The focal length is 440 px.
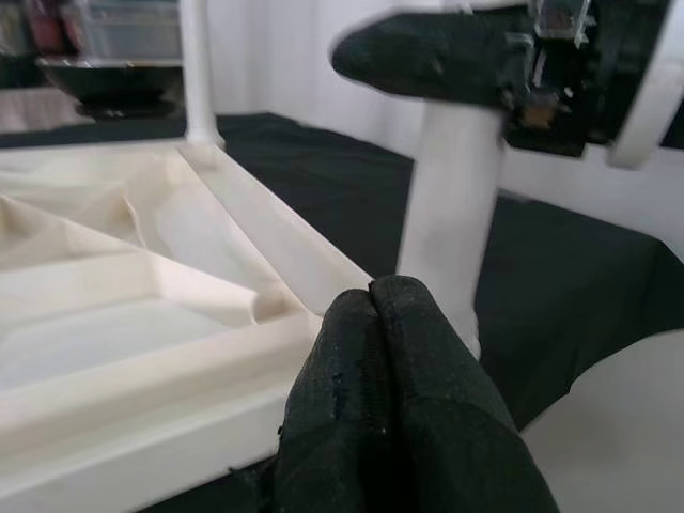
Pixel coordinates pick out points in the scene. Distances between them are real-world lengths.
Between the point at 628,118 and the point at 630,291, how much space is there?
0.32 m

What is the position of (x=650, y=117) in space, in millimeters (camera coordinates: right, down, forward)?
(88, -41, 127)

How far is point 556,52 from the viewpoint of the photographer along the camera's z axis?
136mm

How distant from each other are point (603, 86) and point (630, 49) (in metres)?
0.01

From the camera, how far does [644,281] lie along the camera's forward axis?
0.41 m

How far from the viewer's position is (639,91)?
0.410 ft

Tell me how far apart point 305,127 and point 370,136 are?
0.16 meters

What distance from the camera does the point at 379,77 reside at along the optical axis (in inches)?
6.40

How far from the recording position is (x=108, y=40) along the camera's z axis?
992 millimetres

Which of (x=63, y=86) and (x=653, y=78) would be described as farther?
(x=63, y=86)

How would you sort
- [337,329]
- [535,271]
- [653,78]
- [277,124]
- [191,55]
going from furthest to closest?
1. [277,124]
2. [191,55]
3. [535,271]
4. [653,78]
5. [337,329]

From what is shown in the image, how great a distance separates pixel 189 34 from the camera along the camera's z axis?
0.54 m

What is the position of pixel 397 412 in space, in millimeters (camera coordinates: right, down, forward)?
(7, 22, 62)

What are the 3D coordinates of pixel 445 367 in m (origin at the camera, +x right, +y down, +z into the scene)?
(0.014, 0.016, 0.065)

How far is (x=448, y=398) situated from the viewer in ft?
0.20

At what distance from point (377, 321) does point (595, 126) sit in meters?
0.11

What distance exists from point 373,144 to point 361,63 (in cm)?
59.8

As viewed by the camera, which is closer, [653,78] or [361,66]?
[653,78]

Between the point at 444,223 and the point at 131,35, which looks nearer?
the point at 444,223

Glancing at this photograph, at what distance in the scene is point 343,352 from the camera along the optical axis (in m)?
0.07

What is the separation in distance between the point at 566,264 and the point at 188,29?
19.91 inches

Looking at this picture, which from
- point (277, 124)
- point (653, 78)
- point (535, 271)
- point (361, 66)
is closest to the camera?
point (653, 78)

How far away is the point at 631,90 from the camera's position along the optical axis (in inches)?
4.96
